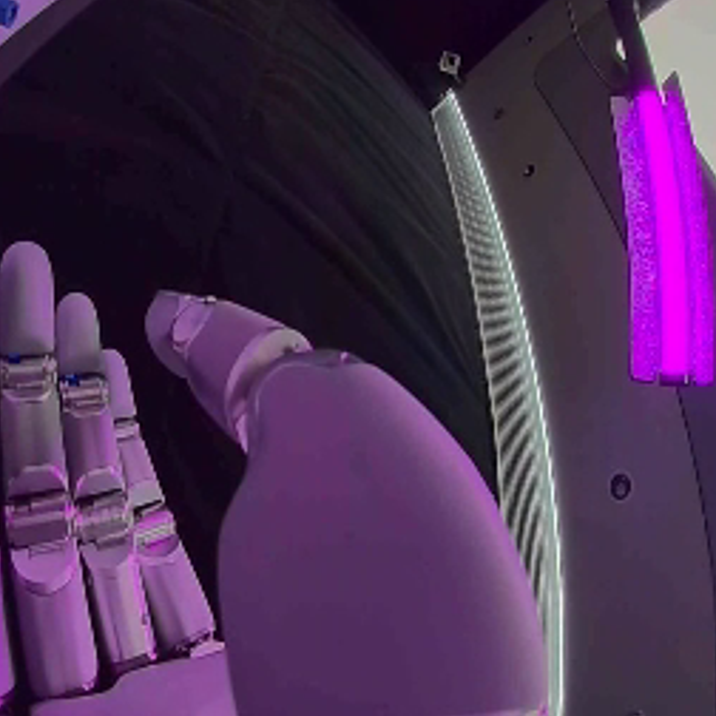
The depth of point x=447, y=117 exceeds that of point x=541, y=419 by 1.04 meters.
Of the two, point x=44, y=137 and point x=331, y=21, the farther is point x=331, y=21.
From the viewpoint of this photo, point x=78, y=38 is 0.65 meters away.
